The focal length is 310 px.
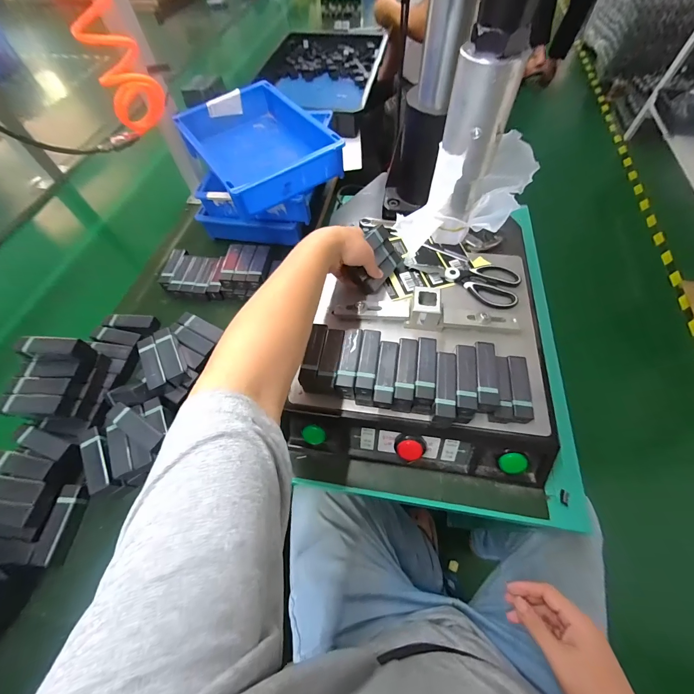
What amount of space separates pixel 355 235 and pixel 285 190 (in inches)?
7.35

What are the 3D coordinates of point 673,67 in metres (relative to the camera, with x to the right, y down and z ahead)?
(1.813, -1.556, 1.741)

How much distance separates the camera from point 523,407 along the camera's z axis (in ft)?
1.336

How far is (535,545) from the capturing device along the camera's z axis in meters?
0.577

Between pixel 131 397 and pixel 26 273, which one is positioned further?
pixel 26 273

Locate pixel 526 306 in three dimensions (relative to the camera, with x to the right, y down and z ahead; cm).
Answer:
(29.4, -6.6, 51.3)

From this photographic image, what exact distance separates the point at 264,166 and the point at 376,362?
1.374ft

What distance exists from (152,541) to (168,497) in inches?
0.94

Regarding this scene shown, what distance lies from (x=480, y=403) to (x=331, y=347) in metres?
0.209

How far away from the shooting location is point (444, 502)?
458 mm

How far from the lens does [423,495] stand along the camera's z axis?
462mm

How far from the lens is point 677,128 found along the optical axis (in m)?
1.618

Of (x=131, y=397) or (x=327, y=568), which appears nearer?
(x=131, y=397)

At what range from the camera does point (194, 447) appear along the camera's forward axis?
0.686ft

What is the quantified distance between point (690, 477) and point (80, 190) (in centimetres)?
239.0

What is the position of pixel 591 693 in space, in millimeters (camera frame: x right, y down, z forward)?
(253, 359, 324)

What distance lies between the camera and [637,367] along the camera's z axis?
5.182ft

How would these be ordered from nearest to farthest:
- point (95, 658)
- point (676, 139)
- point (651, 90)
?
point (95, 658) → point (676, 139) → point (651, 90)

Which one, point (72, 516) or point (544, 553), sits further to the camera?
point (544, 553)

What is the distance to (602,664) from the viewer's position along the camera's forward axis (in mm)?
335

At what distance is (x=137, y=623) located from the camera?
0.430 ft

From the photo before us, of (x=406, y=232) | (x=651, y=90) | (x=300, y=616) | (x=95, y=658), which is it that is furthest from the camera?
(x=651, y=90)

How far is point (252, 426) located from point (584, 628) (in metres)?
0.444
